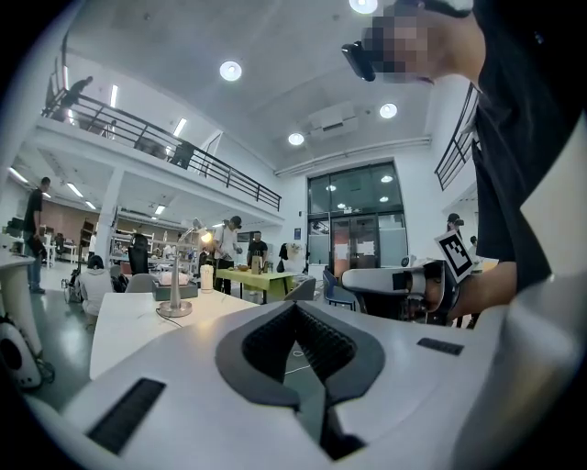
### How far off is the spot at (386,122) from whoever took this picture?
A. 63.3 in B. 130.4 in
B.

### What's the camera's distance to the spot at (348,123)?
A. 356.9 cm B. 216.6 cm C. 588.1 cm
A.

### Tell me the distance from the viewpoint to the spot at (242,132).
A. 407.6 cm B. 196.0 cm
A.

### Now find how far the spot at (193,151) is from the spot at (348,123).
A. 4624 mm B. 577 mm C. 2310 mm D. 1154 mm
A.

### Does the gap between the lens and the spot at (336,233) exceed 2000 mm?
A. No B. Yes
B.

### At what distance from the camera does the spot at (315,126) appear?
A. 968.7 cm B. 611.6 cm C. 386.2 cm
C.

